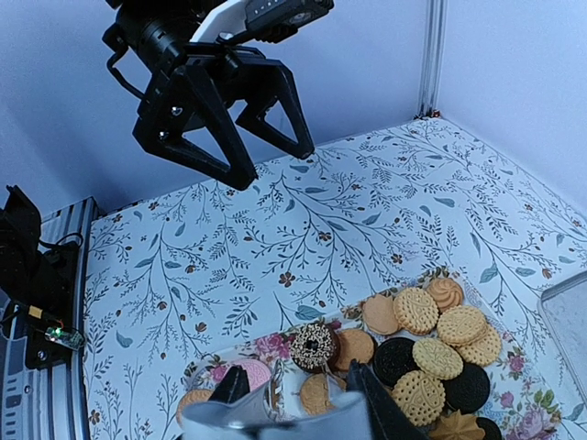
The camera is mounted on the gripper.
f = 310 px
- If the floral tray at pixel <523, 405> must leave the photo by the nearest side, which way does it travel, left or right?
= right
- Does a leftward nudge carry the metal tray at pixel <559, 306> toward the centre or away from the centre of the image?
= toward the centre
